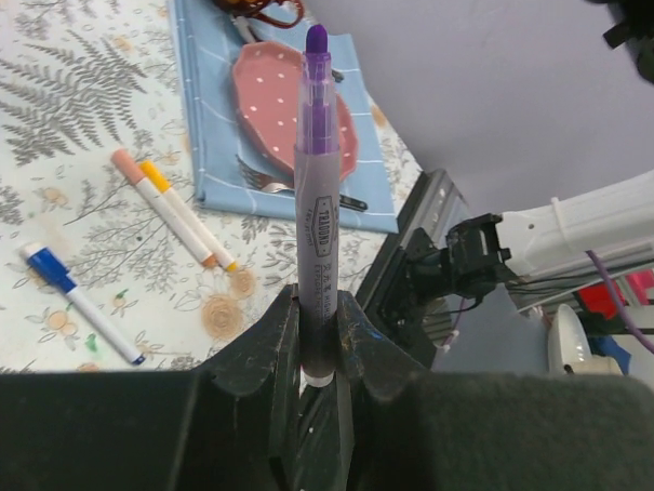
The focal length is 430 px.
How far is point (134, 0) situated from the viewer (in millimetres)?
427

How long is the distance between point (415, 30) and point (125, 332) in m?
0.614

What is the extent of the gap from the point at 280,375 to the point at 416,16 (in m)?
0.709

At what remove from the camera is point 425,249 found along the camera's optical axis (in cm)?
65.3

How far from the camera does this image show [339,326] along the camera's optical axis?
0.107 metres

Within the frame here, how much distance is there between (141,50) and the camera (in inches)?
16.20

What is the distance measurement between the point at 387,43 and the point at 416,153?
201mm

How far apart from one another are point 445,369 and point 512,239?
214 millimetres

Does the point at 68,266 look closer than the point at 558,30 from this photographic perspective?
Yes

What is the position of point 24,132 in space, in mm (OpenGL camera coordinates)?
(-226, 84, -310)

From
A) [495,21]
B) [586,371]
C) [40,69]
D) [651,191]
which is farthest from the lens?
[586,371]

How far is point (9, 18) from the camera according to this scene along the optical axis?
331 millimetres

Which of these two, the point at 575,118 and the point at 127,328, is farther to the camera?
the point at 575,118

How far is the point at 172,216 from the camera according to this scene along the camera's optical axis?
1.190ft

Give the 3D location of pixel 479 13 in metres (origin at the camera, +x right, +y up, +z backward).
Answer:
(0.226, 0.344, -0.624)

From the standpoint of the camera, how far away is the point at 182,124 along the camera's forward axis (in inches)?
16.36

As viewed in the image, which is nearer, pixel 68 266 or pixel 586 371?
pixel 68 266

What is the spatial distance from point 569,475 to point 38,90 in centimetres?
41.0

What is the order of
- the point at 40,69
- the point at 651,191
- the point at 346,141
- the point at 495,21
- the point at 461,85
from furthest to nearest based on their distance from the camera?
the point at 461,85 > the point at 495,21 > the point at 346,141 > the point at 651,191 > the point at 40,69

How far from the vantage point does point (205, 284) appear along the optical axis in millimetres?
373

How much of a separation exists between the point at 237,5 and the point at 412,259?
39.2cm

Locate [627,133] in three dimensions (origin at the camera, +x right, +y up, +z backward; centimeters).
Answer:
(45.6, 17.0, -64.1)

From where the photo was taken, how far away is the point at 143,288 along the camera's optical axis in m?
0.333
